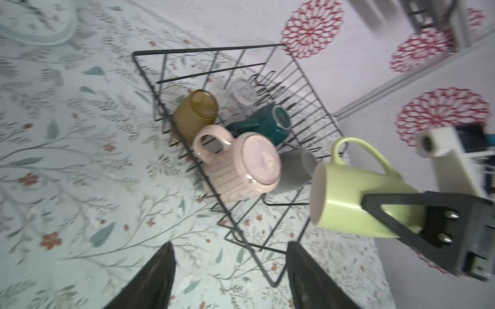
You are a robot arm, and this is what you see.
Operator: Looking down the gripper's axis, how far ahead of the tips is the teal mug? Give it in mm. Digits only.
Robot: 224
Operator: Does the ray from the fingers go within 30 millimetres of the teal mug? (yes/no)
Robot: no
